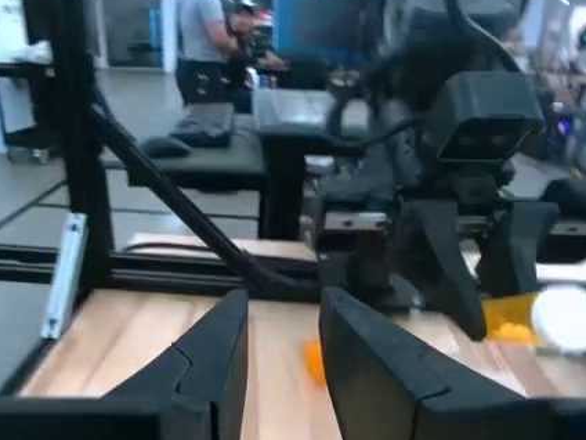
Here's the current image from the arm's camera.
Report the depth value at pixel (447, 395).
approx. 0.061 m
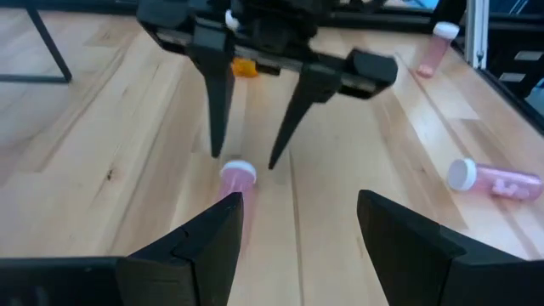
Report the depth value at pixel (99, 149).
approx. 0.235 m
